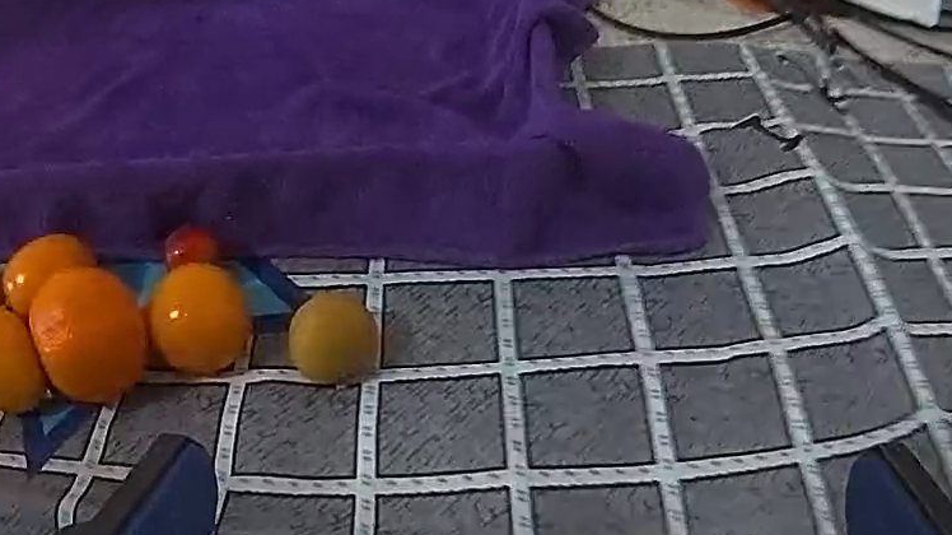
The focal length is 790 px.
- If this photo were placed immediately to the right of another photo, would the yellow round fruit at [332, 339] be closer to the join than to this photo's outer edge?
- Yes.
- To protect a centred gripper from the yellow round fruit at [332, 339], on which side should a bumper pad go, right or left?
- Left.
- Hooking the purple towel at [318, 92] and towing it leftward across the picture would take it which way, toward the centre or away from the centre?
- Away from the centre.
